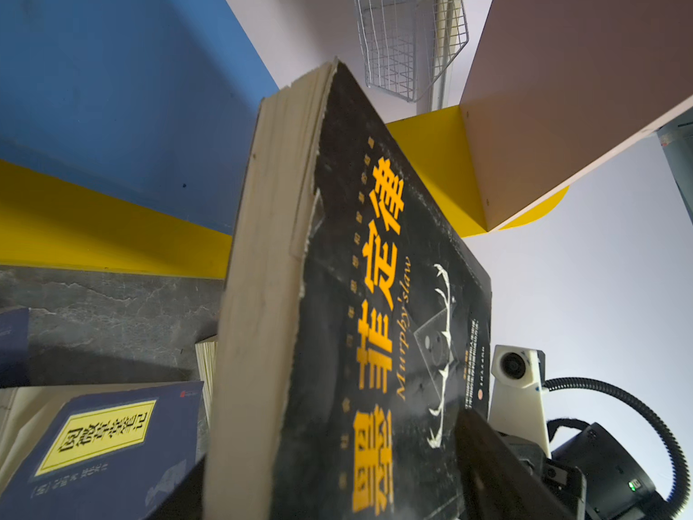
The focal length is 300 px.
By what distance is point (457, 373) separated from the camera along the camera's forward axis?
0.551 feet

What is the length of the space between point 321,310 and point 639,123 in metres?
0.20

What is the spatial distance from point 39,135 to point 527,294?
0.80 m

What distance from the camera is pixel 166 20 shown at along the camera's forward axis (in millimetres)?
175

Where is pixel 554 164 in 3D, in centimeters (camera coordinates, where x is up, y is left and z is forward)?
(7.2, -16.6, 23.9)

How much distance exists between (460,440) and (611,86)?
8.18 inches

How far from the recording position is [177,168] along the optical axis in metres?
0.16

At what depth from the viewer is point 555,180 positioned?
0.24 m

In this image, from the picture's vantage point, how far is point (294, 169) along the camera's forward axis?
0.227 feet

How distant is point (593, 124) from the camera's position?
0.630ft

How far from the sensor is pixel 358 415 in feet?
0.26

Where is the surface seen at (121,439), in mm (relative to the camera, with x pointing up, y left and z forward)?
(-126, 169, 234)

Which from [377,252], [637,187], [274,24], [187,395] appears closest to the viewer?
[377,252]

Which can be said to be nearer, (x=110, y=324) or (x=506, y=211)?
(x=110, y=324)

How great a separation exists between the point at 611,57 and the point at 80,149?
0.27 metres

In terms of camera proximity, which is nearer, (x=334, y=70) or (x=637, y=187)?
(x=334, y=70)

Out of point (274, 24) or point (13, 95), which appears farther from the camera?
point (274, 24)

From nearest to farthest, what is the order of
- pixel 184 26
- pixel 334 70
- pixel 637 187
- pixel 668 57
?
pixel 334 70
pixel 668 57
pixel 184 26
pixel 637 187

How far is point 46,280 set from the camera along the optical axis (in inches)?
8.82

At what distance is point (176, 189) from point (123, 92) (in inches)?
1.72

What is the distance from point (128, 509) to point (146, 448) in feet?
0.13

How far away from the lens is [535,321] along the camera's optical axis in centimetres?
68.3

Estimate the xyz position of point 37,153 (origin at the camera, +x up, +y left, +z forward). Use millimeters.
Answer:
(31, 96, 96)
